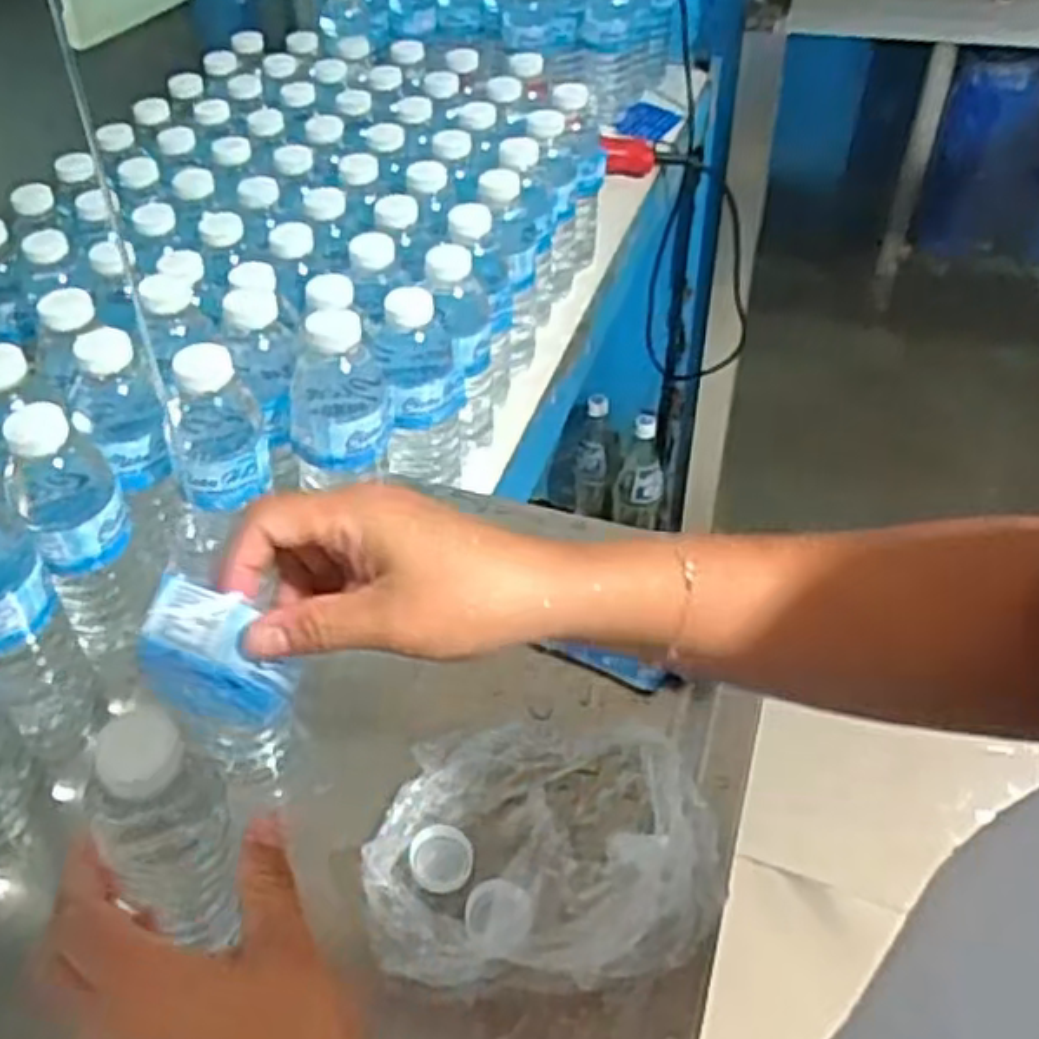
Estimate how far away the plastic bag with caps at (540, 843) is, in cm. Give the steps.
Endpoints: (359, 857), (723, 857)
Physical size ~ 18.1 cm
Size in pixels = 723 - 359 = 364 px
Focal length ~ 1050 px
Distance from the camera = focal length * physical size / size in pixels = 1050 * 18.1 / 364 = 52.2 cm
